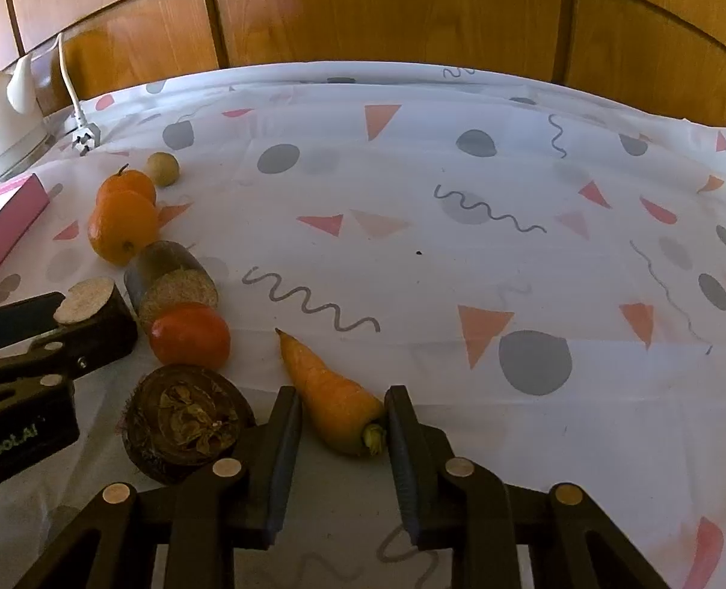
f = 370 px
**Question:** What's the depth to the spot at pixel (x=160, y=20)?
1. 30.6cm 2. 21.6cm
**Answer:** 1.

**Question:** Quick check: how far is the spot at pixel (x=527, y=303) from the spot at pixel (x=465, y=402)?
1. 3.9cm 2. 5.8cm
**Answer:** 2.

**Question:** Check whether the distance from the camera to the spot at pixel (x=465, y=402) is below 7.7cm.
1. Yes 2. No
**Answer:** 2.

